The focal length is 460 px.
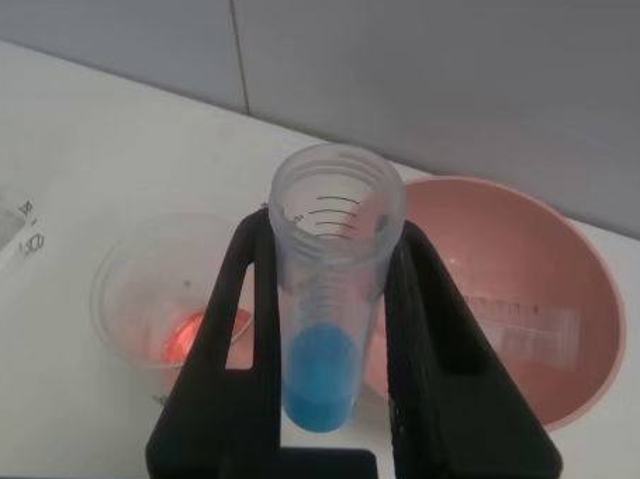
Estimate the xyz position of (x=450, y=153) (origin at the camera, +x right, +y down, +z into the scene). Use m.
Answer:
(0.100, -0.066, 0.360)

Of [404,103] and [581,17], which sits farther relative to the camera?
[404,103]

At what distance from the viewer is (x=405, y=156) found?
0.381m

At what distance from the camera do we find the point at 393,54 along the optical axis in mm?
314

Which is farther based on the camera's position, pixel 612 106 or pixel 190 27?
pixel 190 27

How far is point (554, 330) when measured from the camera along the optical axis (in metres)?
0.257

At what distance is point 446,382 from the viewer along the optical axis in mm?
78

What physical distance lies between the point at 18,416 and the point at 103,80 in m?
0.328

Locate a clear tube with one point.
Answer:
(519, 325)

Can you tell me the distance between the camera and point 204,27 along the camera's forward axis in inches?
14.30

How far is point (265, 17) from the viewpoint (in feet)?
1.091

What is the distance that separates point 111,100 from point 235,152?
0.482 ft

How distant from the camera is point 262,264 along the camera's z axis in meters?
0.108

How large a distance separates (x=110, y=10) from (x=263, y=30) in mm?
156

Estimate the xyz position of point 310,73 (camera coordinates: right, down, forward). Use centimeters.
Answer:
(-0.8, -12.9, 35.7)

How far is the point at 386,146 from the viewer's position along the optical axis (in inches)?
15.02

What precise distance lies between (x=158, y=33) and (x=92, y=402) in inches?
11.90
